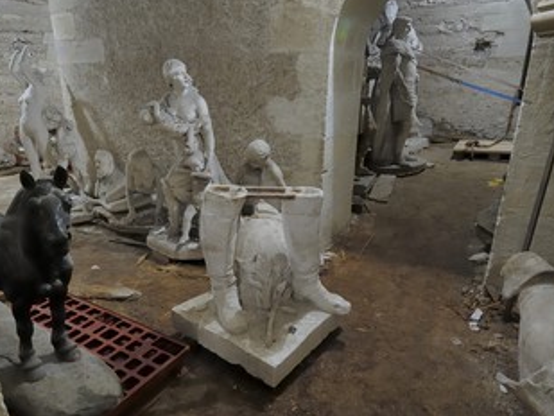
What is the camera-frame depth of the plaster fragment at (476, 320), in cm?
225.1
